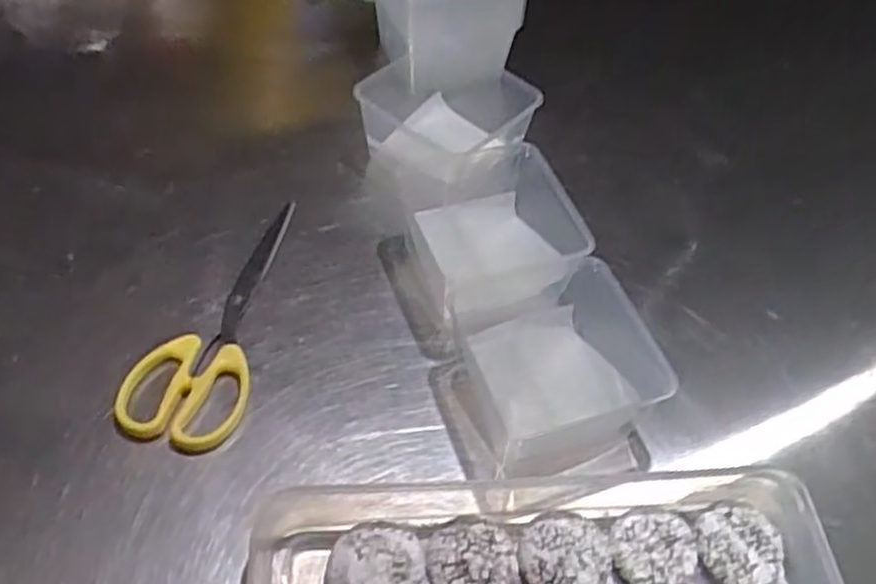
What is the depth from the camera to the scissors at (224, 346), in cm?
49.8
